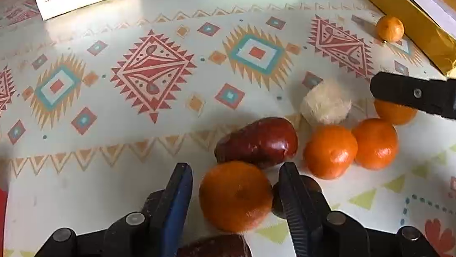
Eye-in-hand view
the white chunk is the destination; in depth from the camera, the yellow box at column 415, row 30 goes closer
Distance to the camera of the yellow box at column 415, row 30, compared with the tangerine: farther.
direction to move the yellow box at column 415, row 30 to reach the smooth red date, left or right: left
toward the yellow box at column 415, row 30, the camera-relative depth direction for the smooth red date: farther
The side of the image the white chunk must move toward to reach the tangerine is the left.
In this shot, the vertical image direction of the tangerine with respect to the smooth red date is down.
